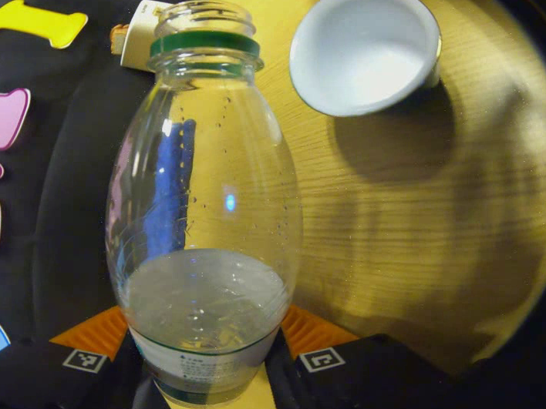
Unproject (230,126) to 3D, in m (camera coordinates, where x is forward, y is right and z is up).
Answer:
(0.061, -0.010, 0.023)

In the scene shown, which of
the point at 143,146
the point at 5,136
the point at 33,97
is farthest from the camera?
the point at 33,97

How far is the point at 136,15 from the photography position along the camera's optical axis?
255 mm

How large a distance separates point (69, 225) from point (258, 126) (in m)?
0.420

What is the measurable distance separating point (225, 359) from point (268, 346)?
0.021m

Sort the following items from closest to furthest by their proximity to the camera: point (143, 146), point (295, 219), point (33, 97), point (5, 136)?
point (143, 146), point (295, 219), point (5, 136), point (33, 97)

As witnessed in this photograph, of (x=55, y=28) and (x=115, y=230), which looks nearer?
(x=115, y=230)

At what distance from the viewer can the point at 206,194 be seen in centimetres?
6.0

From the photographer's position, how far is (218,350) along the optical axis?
6.7 centimetres

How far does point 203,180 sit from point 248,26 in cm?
6.0

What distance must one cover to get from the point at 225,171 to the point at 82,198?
0.412 m

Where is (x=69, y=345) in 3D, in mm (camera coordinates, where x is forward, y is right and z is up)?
(53, -66, -64)

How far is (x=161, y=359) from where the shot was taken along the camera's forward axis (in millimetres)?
67

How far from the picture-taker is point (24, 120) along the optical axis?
0.240 m

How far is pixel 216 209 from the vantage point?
62mm

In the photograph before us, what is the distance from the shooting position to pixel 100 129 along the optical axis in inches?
14.07

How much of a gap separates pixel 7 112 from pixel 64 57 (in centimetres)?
19.2

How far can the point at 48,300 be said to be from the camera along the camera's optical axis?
26.3 cm

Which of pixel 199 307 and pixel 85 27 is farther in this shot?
pixel 85 27

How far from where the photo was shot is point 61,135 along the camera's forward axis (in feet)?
0.984

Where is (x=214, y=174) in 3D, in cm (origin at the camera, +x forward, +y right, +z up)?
(6.0, -1.5, 0.9)

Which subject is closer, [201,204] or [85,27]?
[201,204]

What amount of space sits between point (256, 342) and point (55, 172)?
1.433 feet
